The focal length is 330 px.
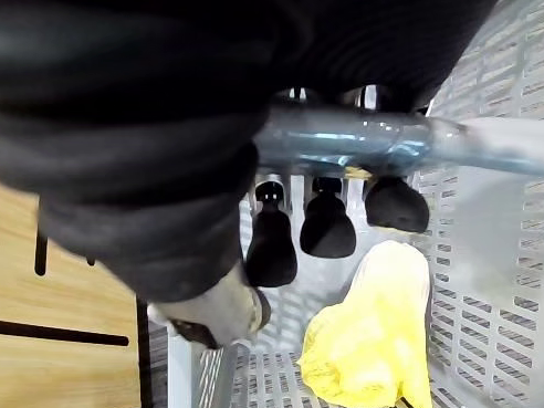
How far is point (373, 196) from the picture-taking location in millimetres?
114

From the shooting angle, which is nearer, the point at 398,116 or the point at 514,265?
the point at 398,116

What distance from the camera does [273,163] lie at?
3.86 inches

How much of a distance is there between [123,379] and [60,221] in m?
0.497

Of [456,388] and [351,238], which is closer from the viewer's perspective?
[351,238]

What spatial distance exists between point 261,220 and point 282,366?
275 millimetres

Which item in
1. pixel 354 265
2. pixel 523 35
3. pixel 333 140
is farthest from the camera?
pixel 354 265

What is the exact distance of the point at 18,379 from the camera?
0.326m

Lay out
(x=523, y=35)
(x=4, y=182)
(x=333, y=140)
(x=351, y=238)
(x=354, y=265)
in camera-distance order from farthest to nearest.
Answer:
(x=354, y=265), (x=523, y=35), (x=351, y=238), (x=333, y=140), (x=4, y=182)

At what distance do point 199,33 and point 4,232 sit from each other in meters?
0.445

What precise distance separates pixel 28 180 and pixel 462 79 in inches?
14.06

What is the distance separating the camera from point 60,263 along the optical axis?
1.439 feet

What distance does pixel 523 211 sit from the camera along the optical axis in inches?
9.91

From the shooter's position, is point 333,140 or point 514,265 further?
point 514,265

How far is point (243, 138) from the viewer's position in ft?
0.218

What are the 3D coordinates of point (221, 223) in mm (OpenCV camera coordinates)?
(-11, 4, 71)

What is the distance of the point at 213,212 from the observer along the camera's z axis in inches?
2.65

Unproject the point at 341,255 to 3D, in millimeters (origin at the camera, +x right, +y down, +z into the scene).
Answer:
(28, 21, 135)

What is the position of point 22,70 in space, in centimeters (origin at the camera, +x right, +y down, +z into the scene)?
(-3.2, -1.7, 4.5)

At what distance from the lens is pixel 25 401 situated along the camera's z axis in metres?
0.324

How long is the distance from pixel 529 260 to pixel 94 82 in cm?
30.0

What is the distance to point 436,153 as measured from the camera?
9.8cm

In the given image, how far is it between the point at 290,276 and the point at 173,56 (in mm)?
86
